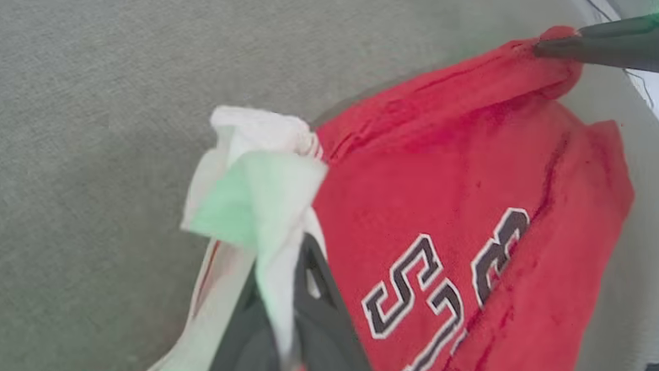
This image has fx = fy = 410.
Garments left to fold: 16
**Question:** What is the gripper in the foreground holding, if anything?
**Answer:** It appears to be holding a bunched-up piece of whitish fabric with a pale green tint on part of it.

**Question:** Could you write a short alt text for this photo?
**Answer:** Robot grippers handle a piece of red clothing with black-and-white lettering on a grey surface.

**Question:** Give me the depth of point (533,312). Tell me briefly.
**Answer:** The photo places point (533,312) at a depth of 26.3 cm.

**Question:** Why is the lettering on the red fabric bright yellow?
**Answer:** The lettering on the red fabric isn't yellow; it is black with a white outline.

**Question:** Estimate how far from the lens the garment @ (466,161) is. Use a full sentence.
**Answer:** Along the camera's viewing axis, the garment @ (466,161) is 28.6 cm out.

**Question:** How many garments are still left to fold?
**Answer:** There are 16 garments left to fold.

